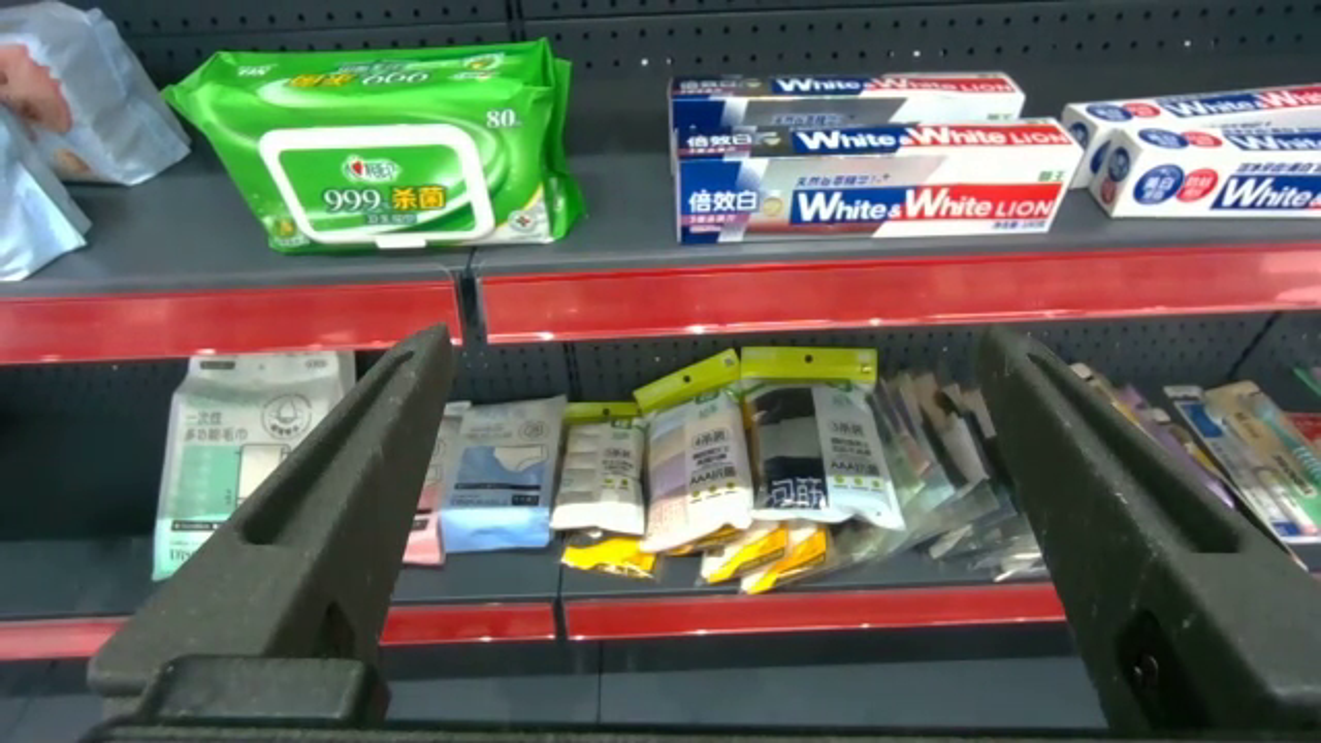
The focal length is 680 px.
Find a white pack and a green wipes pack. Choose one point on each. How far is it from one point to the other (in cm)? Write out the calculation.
White pack: pixel (104, 131), depth ≈ 47.8 cm
Green wipes pack: pixel (393, 147), depth ≈ 36.7 cm
Difference in the image plane ≈ 24.8 cm
Depth difference = 47.8 − 36.7 = 11.1 cm
Distance = √(difference in the image plane² + depth difference²) = √(24.8² + 11.1²) = 27.2 cm
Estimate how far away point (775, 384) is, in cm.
76.3
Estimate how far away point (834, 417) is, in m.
0.723
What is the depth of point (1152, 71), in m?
0.577
